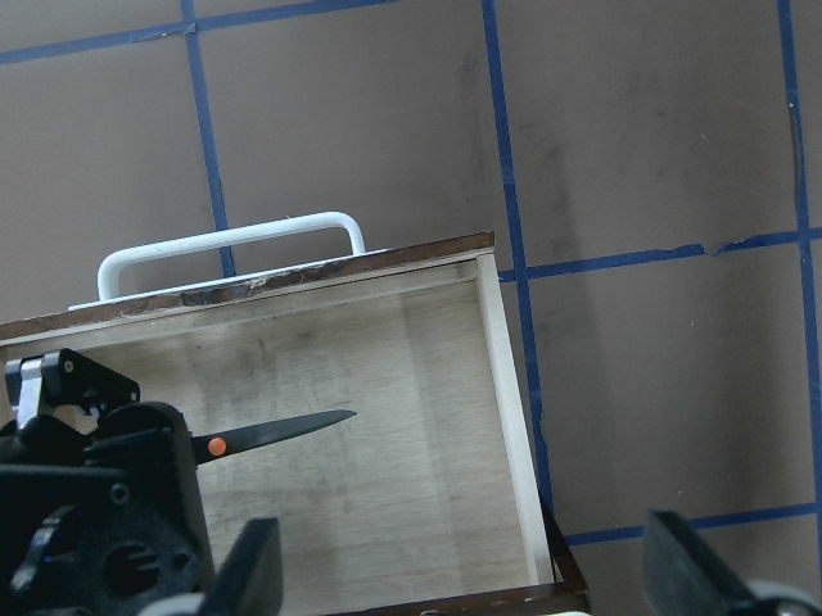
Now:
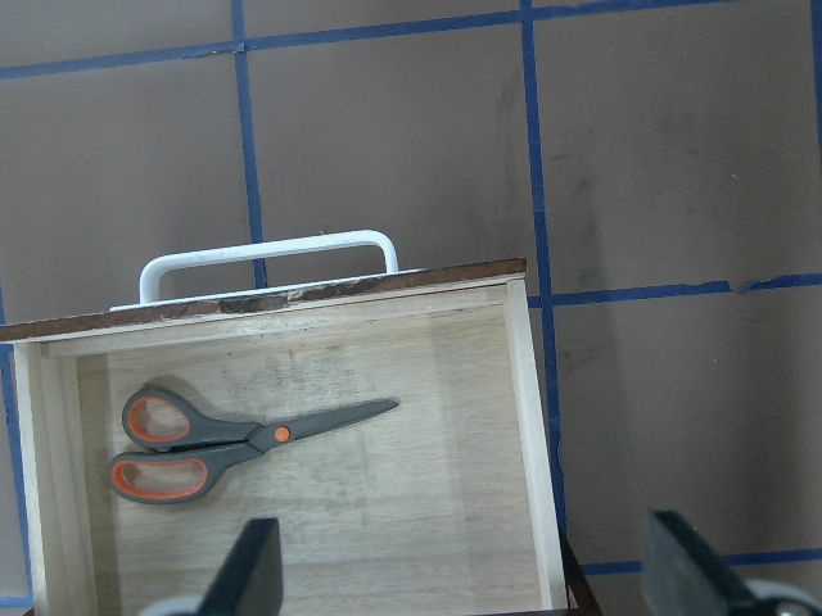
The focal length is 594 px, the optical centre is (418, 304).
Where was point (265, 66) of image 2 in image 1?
[217, 46]
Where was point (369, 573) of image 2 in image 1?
[354, 559]
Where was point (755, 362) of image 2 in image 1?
[732, 324]
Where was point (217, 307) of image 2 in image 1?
[179, 300]
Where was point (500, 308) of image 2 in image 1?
[472, 284]
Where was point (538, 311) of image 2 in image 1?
[513, 284]
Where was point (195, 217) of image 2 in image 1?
[156, 208]
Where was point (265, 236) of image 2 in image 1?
[229, 223]
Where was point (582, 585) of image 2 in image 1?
[567, 558]
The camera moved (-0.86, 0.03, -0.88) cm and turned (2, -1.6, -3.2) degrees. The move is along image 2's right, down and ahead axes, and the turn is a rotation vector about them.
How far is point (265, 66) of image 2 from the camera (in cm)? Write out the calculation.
Match in image 1: (217, 46)
Lens distortion: small
Without the rotation = (217, 46) rotated by (-2, 1.6, 3.2) degrees = (252, 62)
Parallax in x = 252 - 265 = -13 px
Pixels from centre = 252 - 418 = -166 px
Depth = (focal length · move right - pixels from centre · move ahead) / parallax = (594 · (-0.86) - (-166) · (-0.88)) / (-13) = (-510.84 - 146.08) / (-13) = -656.92 / (-13) = 50.5 cm
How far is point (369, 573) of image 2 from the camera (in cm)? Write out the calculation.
Match in image 1: (354, 559)
Lens distortion: small
Without the rotation = (354, 559) rotated by (-2, 1.6, 3.2) degrees = (355, 580)
Parallax in x = 355 - 369 = -14 px
Pixels from centre = 355 - 418 = -63 px
Depth = (focal length · move right - pixels from centre · move ahead) / parallax = (594 · (-0.86) - (-63) · (-0.88)) / (-14) = (-510.84 - 55.44) / (-14) = -566.28 / (-14) = 40.4 cm
